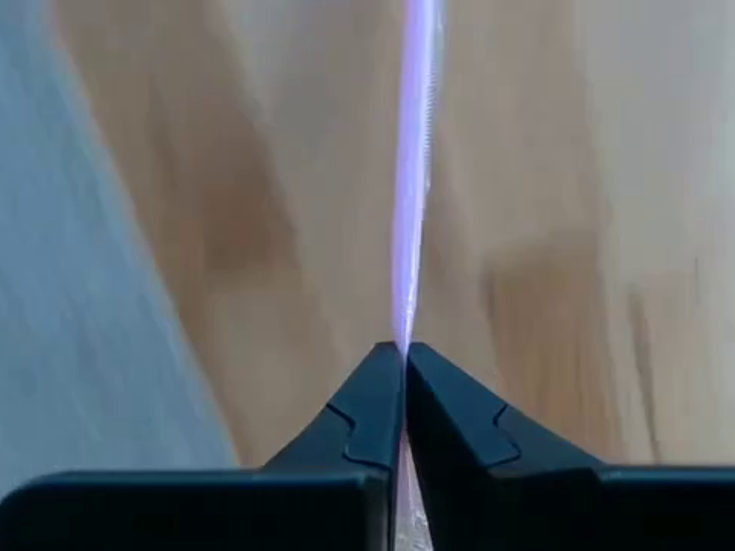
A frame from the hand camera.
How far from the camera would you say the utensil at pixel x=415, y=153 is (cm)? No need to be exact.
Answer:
around 13 centimetres
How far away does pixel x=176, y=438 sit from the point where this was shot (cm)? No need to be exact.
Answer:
around 13 centimetres
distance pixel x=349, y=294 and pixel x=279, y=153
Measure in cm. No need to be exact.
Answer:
around 4 centimetres
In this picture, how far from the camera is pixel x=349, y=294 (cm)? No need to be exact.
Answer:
around 13 centimetres
